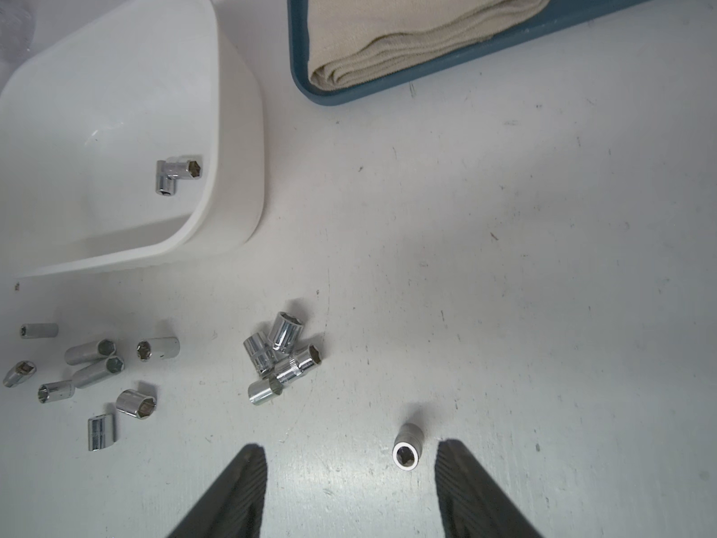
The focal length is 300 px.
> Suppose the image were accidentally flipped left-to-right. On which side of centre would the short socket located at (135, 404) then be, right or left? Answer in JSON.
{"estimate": "right"}
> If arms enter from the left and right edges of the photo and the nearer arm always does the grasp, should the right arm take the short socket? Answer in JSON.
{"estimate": "no"}
